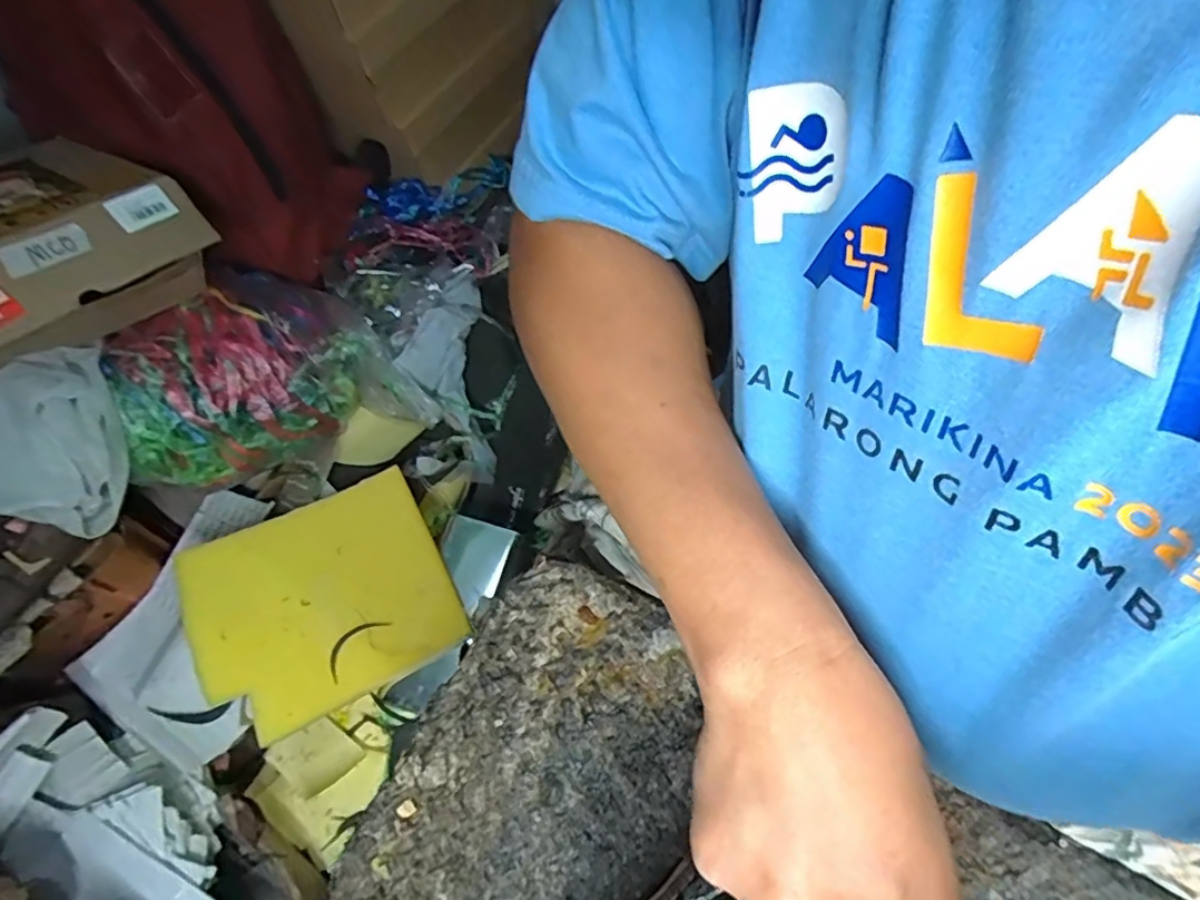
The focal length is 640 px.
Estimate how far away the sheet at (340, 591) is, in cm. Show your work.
Opposite edges: (193, 665), (440, 553)
Real size ≈ 30.6 cm
Apparent size = √((440 − 193)² + (665 − 553)²) = 271 px
Depth = focal length × real size ÷ apparent size = 640 × 30.6 ÷ 271 = 72.3 cm
